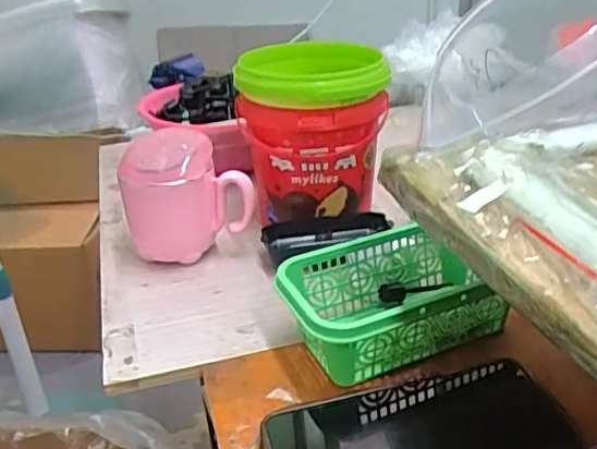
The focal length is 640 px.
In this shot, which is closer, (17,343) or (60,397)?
(17,343)

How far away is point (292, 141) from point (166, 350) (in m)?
0.196

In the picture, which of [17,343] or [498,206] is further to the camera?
[17,343]

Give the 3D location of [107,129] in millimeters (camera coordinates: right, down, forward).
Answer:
(-467, -233, 1573)

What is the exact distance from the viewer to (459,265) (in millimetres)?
490

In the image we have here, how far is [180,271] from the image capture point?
54.2 centimetres

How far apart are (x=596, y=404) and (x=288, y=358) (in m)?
0.196

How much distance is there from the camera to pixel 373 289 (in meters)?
0.467

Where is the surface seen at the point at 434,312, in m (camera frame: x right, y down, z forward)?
(0.083, 0.054, 0.390)

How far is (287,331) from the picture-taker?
0.460 metres

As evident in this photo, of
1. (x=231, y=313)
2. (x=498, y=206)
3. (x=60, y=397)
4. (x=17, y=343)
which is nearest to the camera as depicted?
(x=498, y=206)

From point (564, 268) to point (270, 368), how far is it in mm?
226

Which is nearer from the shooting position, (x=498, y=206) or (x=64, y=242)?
(x=498, y=206)

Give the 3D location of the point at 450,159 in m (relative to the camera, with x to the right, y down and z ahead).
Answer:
(0.085, -0.036, 0.353)

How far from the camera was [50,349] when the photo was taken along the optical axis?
1.643m

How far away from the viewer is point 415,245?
0.474 metres

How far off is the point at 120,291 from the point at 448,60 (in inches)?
13.21

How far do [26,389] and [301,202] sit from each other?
95.0 centimetres

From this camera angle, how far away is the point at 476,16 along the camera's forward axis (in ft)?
1.676

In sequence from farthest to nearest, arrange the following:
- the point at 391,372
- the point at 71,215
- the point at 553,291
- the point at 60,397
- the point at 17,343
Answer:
the point at 60,397
the point at 71,215
the point at 17,343
the point at 391,372
the point at 553,291

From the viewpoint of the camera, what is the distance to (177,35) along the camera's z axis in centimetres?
159.8

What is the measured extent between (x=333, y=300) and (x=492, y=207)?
0.589ft

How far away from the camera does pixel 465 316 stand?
0.413 meters
